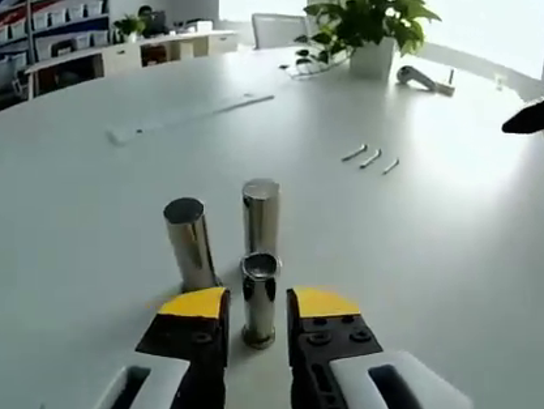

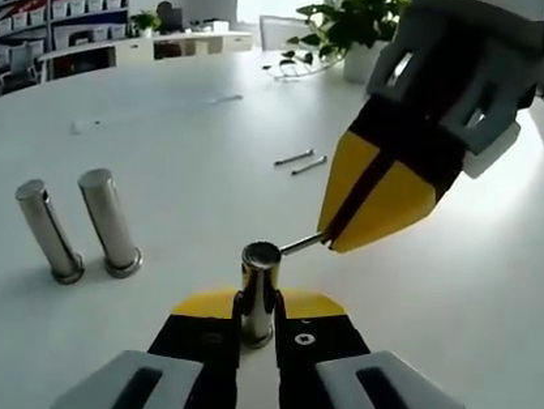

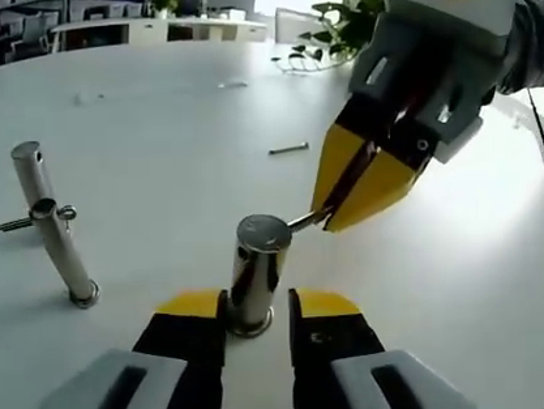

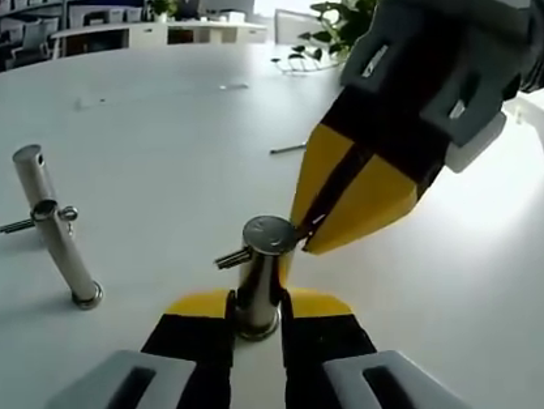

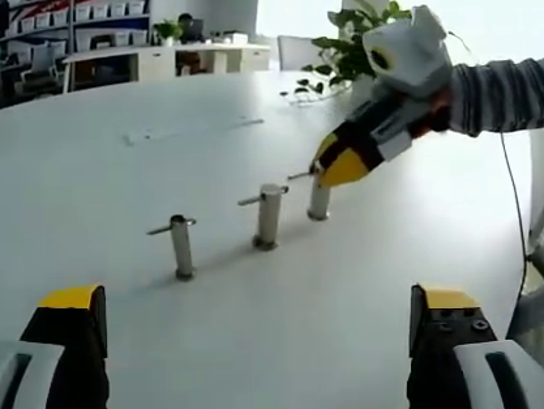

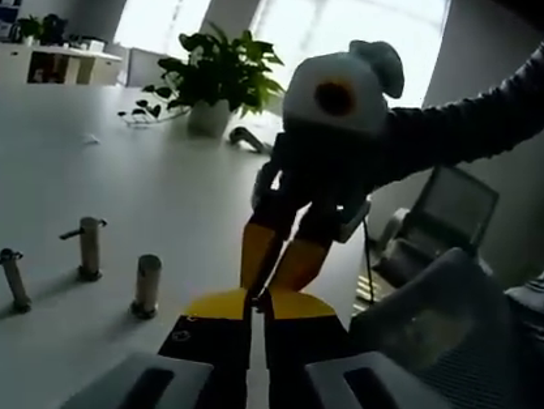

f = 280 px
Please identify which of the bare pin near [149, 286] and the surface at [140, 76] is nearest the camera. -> The bare pin near [149, 286].
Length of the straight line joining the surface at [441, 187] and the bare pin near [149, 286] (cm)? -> About 165.2 centimeters.
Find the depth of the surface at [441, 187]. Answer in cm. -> About 142.6 centimeters.
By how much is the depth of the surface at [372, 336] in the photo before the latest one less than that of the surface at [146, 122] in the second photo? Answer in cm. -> 14.9 centimeters.
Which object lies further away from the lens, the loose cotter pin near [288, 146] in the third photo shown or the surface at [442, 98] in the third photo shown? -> The loose cotter pin near [288, 146] in the third photo shown.
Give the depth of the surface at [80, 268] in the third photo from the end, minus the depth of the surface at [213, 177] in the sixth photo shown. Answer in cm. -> -46.8 centimeters.
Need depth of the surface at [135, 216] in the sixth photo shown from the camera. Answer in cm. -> About 35.5 centimeters.
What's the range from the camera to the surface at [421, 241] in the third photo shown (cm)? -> About 21.0 centimeters.
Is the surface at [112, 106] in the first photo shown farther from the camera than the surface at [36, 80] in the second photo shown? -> No.
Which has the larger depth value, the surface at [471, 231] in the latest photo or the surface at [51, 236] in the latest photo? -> The surface at [471, 231] in the latest photo.
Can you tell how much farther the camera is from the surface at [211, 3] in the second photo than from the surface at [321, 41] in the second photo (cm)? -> About 330.3 centimeters.
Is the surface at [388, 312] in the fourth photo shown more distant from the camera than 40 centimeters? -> No.
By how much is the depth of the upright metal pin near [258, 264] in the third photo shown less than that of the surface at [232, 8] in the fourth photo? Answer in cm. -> 382.2 centimeters.
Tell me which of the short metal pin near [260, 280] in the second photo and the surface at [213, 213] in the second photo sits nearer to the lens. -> The short metal pin near [260, 280] in the second photo.
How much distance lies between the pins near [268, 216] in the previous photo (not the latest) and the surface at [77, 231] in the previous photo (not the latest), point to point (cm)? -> About 21.2 centimeters.
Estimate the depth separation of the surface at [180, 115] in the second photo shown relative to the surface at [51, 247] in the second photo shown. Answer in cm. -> About 25.5 centimeters.
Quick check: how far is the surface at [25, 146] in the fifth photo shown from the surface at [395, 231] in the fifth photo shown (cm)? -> About 67.2 centimeters.
